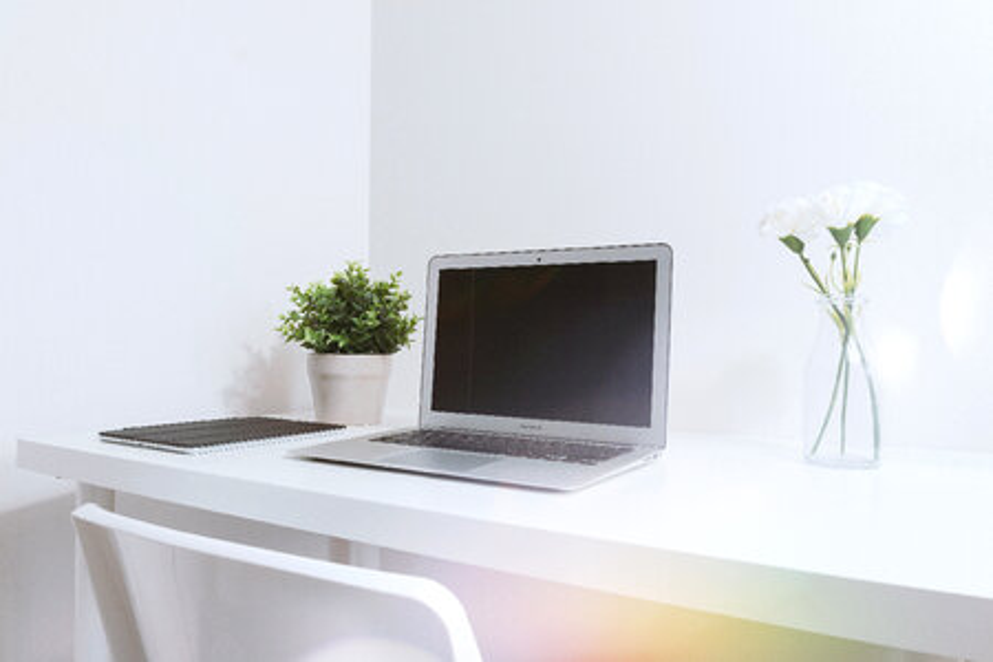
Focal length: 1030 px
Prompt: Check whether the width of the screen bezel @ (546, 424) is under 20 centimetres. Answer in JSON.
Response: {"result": false}

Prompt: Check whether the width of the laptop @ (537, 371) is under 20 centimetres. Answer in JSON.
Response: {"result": false}

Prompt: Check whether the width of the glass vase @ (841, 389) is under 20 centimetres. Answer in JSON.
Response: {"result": true}

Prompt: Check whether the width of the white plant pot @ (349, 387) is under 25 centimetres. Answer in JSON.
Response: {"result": true}

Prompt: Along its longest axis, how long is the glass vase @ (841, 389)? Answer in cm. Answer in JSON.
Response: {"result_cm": 19.8}

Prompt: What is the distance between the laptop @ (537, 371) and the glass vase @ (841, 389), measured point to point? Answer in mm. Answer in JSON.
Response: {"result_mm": 364}

